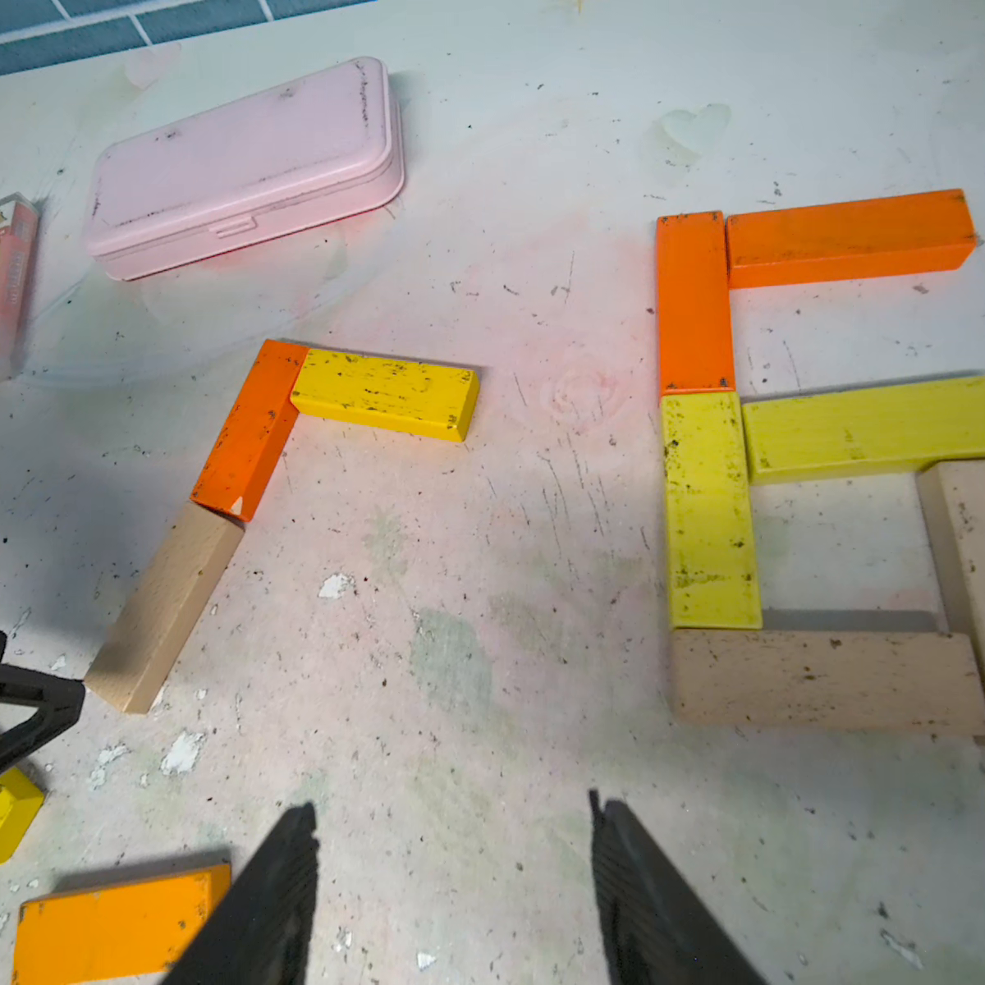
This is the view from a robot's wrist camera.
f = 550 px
- width across the orange block at (250, 428): 3.2 cm
- the orange block at (250, 428) longest visible dimension: 8.9 cm
- direct distance the tan block at (164, 611)–the yellow block at (387, 393): 13.9 cm
- the tan block at (164, 611) range from camera: 25.3 cm
